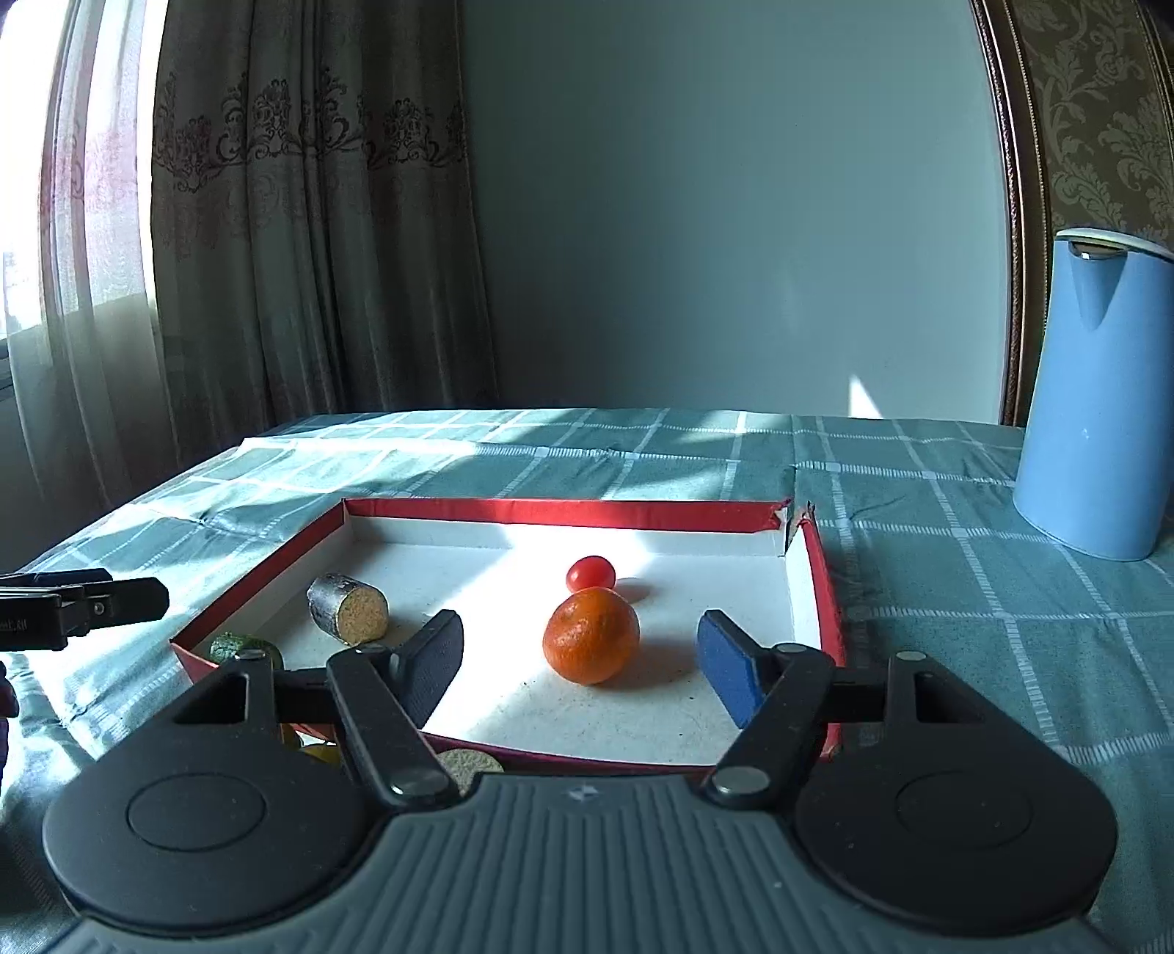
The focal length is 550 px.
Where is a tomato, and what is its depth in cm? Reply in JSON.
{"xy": [591, 573], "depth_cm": 29.1}
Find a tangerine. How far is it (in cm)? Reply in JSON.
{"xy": [591, 637], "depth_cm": 22.9}
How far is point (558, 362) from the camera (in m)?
1.323
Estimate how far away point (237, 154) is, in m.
0.754
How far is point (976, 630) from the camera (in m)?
0.227
